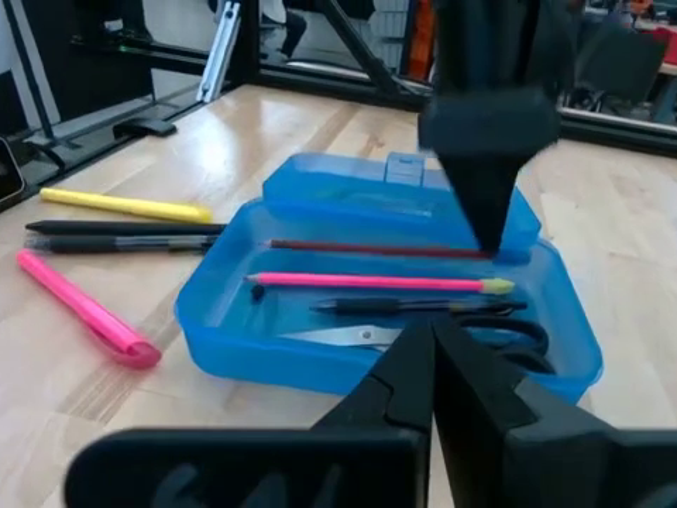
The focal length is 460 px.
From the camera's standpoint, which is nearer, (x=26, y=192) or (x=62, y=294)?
(x=62, y=294)

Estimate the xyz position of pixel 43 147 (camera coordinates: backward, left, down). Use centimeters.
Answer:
(-40.2, 24.2, -8.8)

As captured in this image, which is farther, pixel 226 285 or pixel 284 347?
pixel 226 285

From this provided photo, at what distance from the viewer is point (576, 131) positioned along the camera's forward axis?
1.916ft

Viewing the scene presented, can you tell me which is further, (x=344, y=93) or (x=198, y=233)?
(x=344, y=93)

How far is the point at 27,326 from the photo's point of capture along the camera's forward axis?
10.31 inches

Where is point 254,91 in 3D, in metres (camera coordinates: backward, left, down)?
(-0.649, 0.114, -0.225)

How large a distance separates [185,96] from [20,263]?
36.7 cm

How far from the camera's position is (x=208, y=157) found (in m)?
0.460

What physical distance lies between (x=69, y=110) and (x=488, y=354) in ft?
8.981

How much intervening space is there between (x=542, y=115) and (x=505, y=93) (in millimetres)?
15

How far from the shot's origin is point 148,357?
0.788 ft

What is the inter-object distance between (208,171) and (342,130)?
0.184m

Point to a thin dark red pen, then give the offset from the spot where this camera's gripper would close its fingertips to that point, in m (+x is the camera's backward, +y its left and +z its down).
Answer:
(370, 249), offset (-0.218, -0.001, -0.022)

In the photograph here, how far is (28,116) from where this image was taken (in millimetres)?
2179

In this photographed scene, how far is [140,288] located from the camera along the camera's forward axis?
0.956 ft

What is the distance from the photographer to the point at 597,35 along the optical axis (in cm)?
20.1

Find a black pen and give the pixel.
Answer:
(370, 302)

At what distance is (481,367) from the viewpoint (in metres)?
0.075
